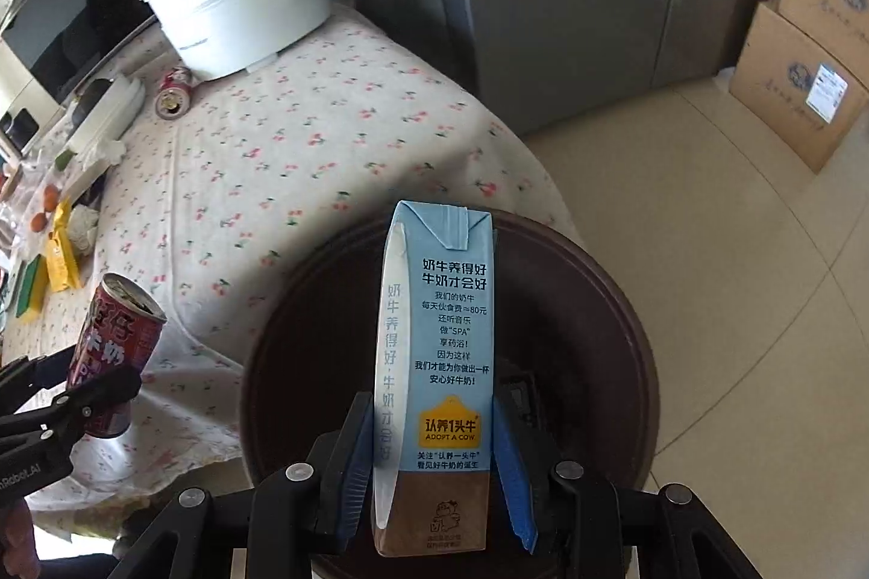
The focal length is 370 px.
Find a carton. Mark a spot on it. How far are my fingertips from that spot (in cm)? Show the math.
Where the fingertips would meet: at (437, 409), depth ≈ 12.9 cm
Carton: at (438, 376), depth ≈ 11.1 cm
Forward = object depth - fingertip depth = 11.1 - 12.9 = -1.8 cm
Right of the fingertips ≈ 0.0 cm
Down from the fingertips ≈ -1.5 cm
Straight-line distance = √(forward² + right² + down²) = √((-1.8)² + 0.0² + (-1.5)²) = 2.3 cm
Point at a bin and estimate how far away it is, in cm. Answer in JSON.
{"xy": [583, 305], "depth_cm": 23.1}
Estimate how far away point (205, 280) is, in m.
0.213
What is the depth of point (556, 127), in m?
0.599
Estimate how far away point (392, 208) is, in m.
0.242
